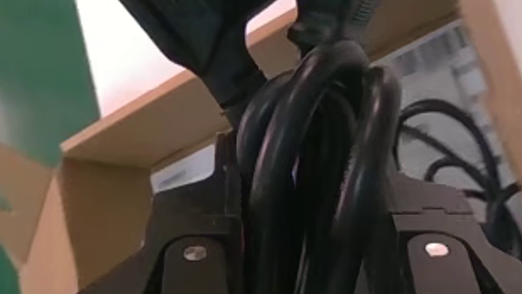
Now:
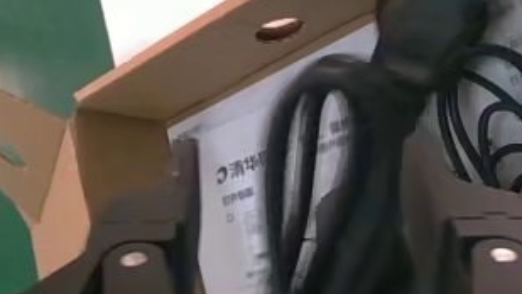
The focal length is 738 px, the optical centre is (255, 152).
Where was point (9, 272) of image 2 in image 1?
out of view
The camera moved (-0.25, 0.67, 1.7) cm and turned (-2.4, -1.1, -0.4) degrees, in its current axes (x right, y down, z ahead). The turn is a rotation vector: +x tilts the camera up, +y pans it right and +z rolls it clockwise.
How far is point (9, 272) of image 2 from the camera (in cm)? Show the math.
Match in image 1: out of view, so can't triangulate
Depth by eye ≈ 173.3 cm
